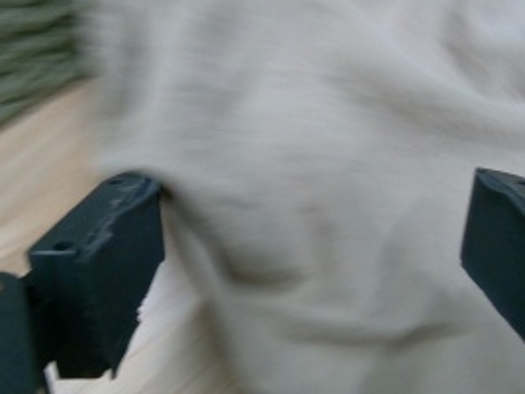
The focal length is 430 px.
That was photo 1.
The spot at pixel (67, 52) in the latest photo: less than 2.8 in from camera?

No

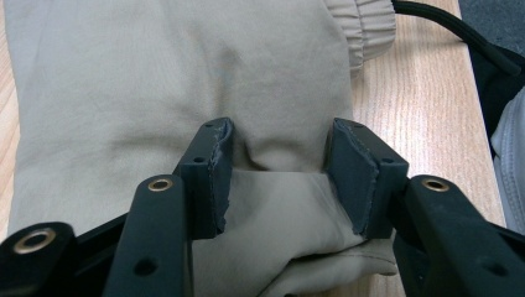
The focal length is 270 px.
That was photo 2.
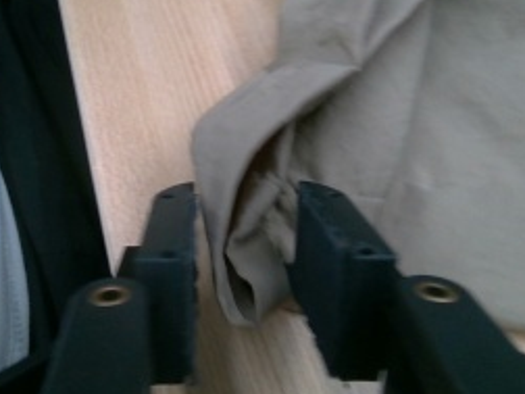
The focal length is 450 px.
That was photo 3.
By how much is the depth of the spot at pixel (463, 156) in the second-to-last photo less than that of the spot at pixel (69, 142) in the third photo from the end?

1.5 in

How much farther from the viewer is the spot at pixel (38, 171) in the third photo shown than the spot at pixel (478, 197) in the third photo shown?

2.4 in

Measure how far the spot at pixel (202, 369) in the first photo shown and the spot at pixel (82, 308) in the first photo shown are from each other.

1.7 in

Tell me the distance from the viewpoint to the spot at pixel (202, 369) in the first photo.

4.1 in

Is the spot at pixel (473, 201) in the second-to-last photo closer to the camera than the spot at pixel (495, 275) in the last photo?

Yes

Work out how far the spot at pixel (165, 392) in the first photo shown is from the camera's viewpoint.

4.2 in

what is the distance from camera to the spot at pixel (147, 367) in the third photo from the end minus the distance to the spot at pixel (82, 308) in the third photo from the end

1.6 in

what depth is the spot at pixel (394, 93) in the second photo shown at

4.9 in

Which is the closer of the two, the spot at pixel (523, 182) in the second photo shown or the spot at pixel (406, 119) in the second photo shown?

The spot at pixel (406, 119) in the second photo shown

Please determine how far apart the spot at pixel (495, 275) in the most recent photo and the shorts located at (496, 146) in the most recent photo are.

1.8 in

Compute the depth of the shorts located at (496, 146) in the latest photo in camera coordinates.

5.7 in

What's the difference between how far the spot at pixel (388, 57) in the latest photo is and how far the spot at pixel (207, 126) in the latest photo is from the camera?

1.1 in

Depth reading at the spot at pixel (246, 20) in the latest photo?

6.6 in

